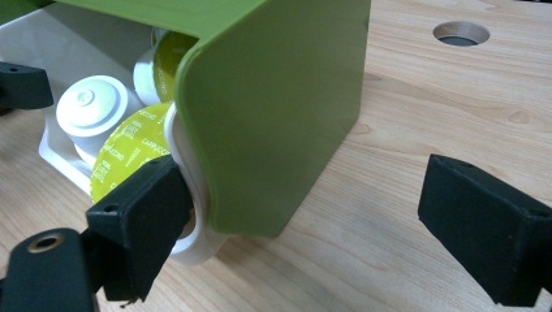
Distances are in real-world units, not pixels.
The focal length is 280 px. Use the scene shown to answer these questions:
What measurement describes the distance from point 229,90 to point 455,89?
8.67 inches

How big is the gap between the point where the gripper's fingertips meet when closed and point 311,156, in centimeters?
5.8

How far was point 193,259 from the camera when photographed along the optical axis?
0.369ft

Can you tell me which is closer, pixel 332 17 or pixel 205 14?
pixel 205 14

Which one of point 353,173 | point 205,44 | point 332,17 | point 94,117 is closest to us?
point 205,44

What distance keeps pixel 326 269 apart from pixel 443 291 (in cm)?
5.9

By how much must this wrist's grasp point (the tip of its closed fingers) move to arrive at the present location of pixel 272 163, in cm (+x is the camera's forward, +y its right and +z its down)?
(1.8, -1.0, -0.3)

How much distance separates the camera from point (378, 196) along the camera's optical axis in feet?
0.592

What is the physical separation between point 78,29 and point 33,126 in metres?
0.188

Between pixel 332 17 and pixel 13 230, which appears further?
pixel 13 230

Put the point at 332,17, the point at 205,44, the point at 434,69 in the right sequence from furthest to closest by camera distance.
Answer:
the point at 434,69, the point at 332,17, the point at 205,44

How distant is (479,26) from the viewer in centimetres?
28.7

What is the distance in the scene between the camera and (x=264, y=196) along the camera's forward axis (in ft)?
0.445

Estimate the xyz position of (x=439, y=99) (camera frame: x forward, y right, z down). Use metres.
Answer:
(0.228, 0.133, -0.046)

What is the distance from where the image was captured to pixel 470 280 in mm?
143

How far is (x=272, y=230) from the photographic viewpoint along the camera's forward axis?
160 mm

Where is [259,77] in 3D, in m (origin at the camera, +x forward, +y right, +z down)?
(0.098, -0.005, -0.027)

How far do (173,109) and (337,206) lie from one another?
0.132 meters

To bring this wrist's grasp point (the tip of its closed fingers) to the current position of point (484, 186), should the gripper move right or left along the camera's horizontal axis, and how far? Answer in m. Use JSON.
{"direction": "right", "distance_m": 0.043}

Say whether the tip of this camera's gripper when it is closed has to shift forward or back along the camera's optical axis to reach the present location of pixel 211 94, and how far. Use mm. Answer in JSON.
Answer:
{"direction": "back", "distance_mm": 31}

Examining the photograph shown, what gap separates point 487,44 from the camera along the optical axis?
0.264m

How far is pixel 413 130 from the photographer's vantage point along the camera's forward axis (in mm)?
211

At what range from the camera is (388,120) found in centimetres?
22.1

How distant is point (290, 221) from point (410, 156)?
9.6 cm

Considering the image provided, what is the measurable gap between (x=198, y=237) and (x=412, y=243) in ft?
0.399

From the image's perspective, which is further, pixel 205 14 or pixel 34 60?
pixel 34 60

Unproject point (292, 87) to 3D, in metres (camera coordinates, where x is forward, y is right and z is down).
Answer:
(0.120, 0.007, -0.029)
